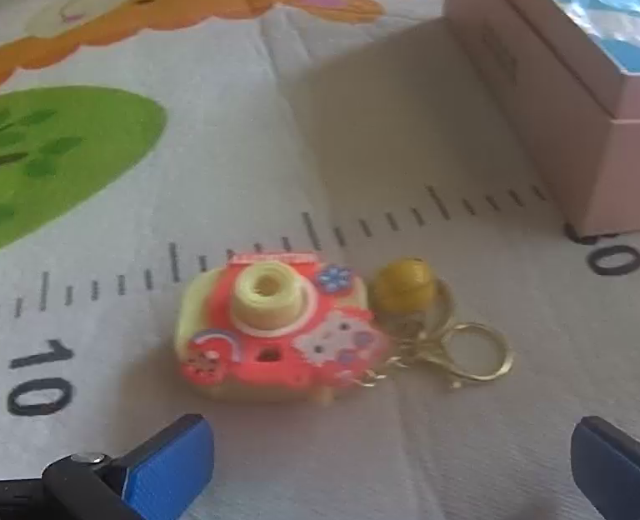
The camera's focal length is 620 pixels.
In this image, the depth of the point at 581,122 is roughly 20cm.
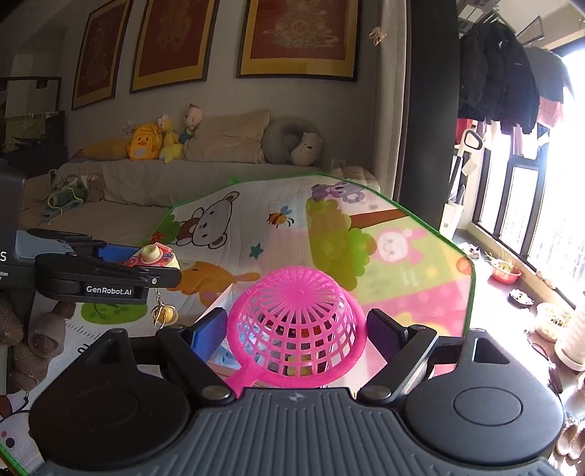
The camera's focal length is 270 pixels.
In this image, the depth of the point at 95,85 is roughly 154cm.
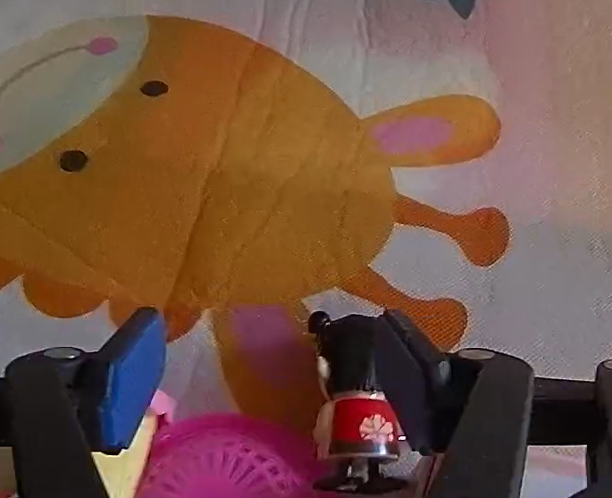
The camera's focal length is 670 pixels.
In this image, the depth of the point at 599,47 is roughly 28cm.
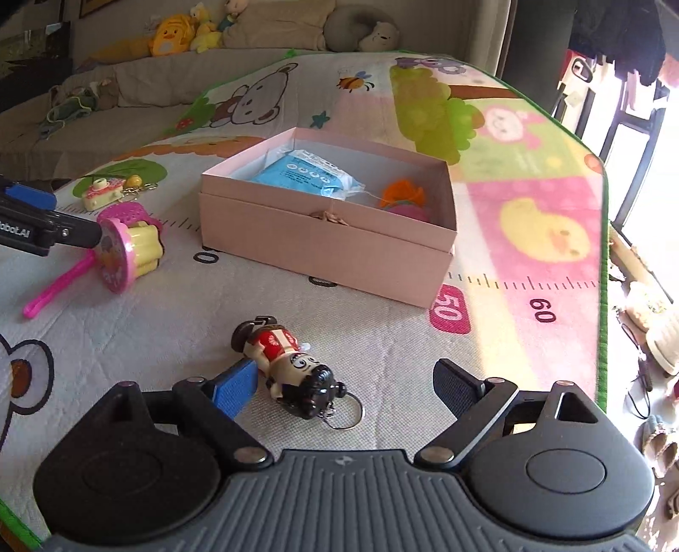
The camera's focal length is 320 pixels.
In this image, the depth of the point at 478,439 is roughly 6cm.
